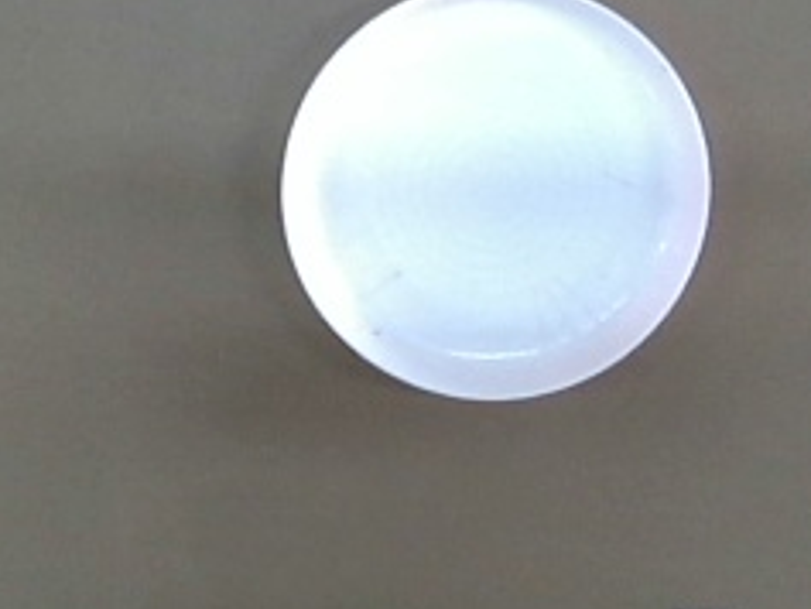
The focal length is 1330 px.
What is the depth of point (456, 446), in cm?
61.1
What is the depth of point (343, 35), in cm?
58.2
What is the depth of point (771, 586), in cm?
62.2
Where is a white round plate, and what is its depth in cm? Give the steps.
Location: (494, 189)
Edges: (346, 339), (646, 39)
Size in pixels = sqrt((646 - 346)^2 + (339 - 39)^2) = 424 px
Actual size: about 18.5 cm
Depth = focal length * actual size / size in pixels = 1330 * 18.5 / 424 = 58.0 cm
